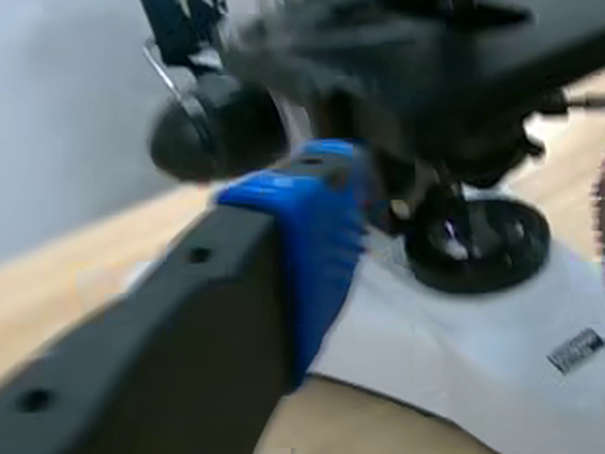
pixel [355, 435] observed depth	14.3 in
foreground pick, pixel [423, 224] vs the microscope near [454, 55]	the microscope near [454, 55]
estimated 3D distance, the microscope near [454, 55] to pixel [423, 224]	4.0 in
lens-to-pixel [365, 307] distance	13.5 in
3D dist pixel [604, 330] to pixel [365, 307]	4.1 in
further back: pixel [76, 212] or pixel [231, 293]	pixel [76, 212]
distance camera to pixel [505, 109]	9.0 in
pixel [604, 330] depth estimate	11.9 in
